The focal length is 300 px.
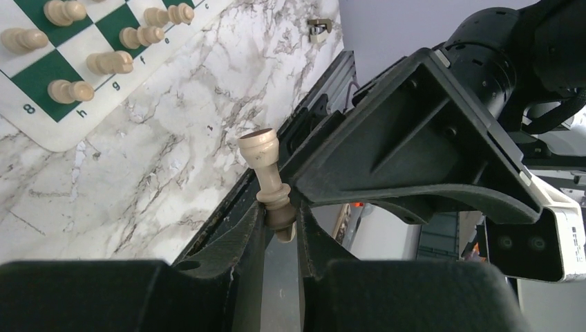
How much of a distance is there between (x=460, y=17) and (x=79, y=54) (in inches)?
28.63

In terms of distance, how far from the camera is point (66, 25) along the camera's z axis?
0.212m

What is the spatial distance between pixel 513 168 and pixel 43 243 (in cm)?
30.7

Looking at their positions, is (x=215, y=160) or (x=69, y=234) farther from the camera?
(x=215, y=160)

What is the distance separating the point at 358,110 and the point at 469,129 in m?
0.054

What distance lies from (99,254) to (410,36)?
0.756 meters

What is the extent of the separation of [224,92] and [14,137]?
0.719ft

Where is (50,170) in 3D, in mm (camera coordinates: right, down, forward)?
(-180, 1, 218)

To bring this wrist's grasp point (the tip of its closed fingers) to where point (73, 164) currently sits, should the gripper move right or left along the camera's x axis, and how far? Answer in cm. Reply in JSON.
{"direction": "left", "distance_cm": 16.6}

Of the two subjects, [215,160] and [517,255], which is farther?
[215,160]

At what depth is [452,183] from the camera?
0.453ft

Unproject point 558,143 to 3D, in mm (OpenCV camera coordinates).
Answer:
(316, -31, 357)

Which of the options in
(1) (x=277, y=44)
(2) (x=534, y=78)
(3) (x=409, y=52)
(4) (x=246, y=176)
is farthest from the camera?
(3) (x=409, y=52)

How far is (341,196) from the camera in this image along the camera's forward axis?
0.127 m

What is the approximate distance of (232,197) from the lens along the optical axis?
417 mm

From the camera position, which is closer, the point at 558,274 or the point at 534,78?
the point at 558,274

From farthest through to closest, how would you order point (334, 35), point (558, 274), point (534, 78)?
point (334, 35), point (534, 78), point (558, 274)

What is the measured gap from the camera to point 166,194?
316 millimetres

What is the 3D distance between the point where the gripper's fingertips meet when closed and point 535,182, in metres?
0.139

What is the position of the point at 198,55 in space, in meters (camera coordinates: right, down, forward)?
(-0.108, -0.127, 0.333)

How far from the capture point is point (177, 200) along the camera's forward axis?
328mm

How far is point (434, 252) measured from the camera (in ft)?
7.566

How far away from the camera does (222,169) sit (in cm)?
39.1

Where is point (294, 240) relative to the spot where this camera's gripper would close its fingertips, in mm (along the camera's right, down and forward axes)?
(3, 126, 462)

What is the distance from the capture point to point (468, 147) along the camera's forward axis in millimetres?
145

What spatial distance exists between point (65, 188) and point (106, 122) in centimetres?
6.1

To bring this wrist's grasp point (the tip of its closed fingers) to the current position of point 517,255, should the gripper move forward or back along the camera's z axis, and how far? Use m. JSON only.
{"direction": "forward", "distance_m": 0.029}
